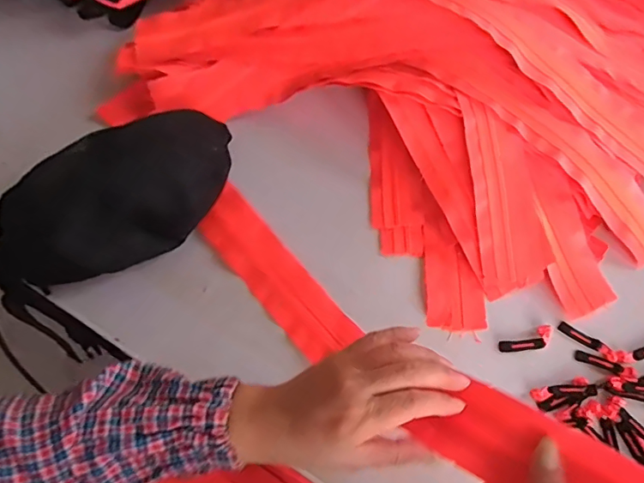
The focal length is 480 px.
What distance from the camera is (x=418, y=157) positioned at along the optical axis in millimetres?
553

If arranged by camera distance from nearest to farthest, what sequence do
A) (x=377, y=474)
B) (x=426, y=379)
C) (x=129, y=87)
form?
(x=426, y=379)
(x=377, y=474)
(x=129, y=87)

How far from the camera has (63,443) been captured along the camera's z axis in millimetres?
319

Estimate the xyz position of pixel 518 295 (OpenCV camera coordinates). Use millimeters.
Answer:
(215, 59, 497)

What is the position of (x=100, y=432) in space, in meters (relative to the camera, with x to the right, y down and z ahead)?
(-0.144, 0.129, 0.328)

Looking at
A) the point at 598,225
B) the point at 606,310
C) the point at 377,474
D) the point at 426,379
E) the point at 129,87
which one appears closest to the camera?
the point at 426,379

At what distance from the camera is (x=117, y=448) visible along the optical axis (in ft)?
1.060

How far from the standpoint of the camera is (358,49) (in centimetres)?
62.2

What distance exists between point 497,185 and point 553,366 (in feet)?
0.656

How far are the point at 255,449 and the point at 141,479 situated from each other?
0.083 m

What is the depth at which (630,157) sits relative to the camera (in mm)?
528

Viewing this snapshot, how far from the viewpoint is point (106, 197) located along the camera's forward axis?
20.75 inches

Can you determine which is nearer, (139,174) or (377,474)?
(377,474)

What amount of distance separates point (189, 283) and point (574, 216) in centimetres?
43.2

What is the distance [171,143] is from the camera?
55.5cm

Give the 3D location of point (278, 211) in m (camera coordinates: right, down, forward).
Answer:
(-0.046, -0.031, 0.588)

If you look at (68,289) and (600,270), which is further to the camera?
(68,289)

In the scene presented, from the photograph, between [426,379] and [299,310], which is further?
[299,310]

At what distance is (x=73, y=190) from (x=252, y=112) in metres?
0.235

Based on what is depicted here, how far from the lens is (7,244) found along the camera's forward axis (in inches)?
22.28

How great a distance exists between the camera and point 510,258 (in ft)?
1.647

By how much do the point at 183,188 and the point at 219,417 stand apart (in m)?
0.299

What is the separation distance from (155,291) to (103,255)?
0.061 meters
